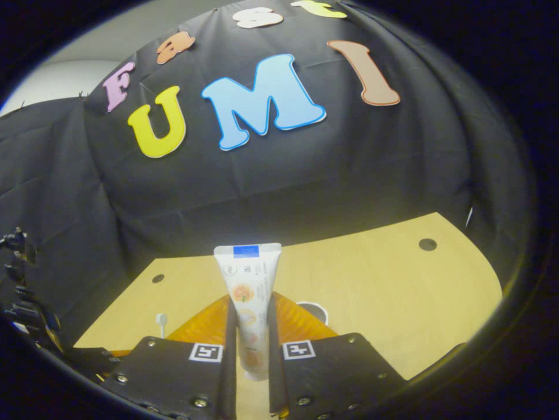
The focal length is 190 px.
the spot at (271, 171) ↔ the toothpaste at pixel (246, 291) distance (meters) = 0.47
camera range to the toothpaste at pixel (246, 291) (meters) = 0.11
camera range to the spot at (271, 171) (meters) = 0.55
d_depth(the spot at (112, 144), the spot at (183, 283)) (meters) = 0.14
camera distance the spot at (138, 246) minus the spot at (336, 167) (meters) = 0.18
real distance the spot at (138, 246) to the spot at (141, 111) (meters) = 0.71
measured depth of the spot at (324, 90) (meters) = 0.42
